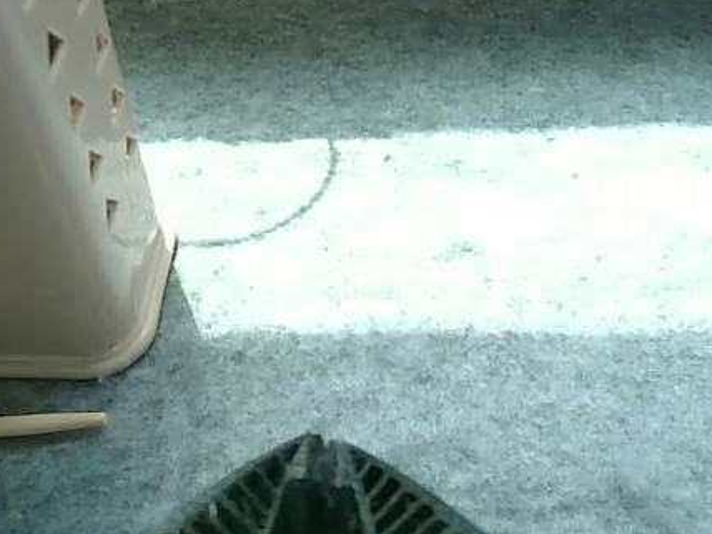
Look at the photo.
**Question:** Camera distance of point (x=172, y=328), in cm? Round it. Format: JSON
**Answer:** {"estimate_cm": 24}

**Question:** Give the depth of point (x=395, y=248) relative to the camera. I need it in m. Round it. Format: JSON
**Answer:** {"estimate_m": 0.26}

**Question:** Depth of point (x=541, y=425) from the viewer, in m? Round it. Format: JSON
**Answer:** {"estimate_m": 0.21}

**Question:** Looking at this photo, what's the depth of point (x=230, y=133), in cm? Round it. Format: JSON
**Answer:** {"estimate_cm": 30}

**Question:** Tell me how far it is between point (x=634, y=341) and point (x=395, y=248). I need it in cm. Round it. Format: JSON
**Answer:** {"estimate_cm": 8}

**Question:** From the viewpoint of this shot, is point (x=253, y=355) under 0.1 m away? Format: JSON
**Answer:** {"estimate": false}

